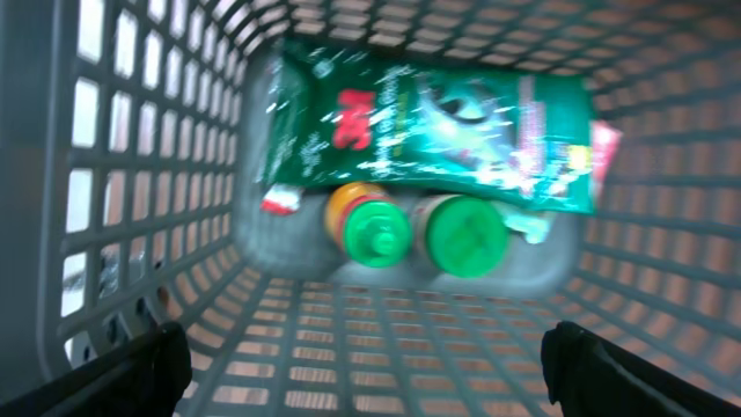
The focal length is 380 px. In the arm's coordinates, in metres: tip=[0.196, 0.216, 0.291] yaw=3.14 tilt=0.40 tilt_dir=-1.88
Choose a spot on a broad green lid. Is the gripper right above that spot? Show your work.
Broad green lid: at (376, 233)
Where the gripper would land: (337, 233)
Offset right in the image: about 0.027 m
Offset up in the image: about 0.004 m
Image right, in the arm's axes = (cos(yaw), sin(yaw)) = (cos(3.14), sin(3.14)) = (-1.000, 0.002)
Image up, in the arm's axes = (-sin(yaw), cos(yaw)) = (-0.002, -1.000)
Move = offset right * image right + offset up * image up = 0.027 * (-1.000, 0.002) + 0.004 * (-0.002, -1.000) = (-0.027, -0.004) m
New position = tip + move = (0.196, 0.216) + (-0.027, -0.004) = (0.169, 0.212) m
Length of the move = sqrt((-0.027)^2 + (-0.004)^2) = 0.027 m
Lined up (within 0.02 m)? 0.027 >= 0.02, so no
